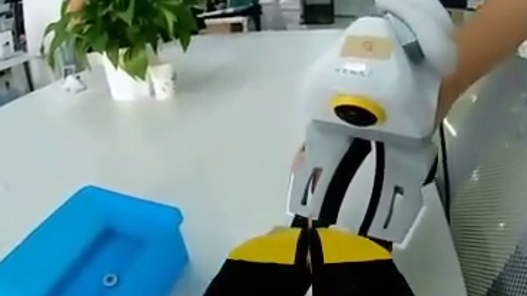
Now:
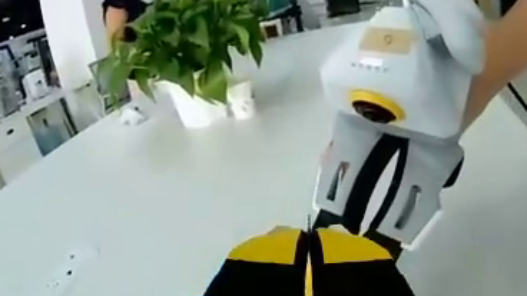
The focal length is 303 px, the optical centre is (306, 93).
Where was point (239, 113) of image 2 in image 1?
[159, 93]
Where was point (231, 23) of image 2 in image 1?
[161, 6]
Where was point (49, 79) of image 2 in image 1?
[17, 42]
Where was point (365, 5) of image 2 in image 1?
[340, 17]
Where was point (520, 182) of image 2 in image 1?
hidden
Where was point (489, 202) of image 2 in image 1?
hidden
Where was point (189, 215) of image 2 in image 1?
[81, 169]
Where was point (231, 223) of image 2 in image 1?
[107, 180]
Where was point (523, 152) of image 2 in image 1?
hidden
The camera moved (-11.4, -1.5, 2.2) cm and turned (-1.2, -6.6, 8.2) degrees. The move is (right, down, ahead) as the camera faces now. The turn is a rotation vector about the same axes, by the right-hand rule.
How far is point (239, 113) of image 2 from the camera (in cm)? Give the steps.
In image 1: (159, 93)
Lens distortion: too large to triangulate
Estimated depth ≈ 65.3 cm
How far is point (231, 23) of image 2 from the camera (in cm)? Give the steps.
In image 1: (161, 6)
Lens distortion: too large to triangulate
Estimated depth ≈ 57.4 cm
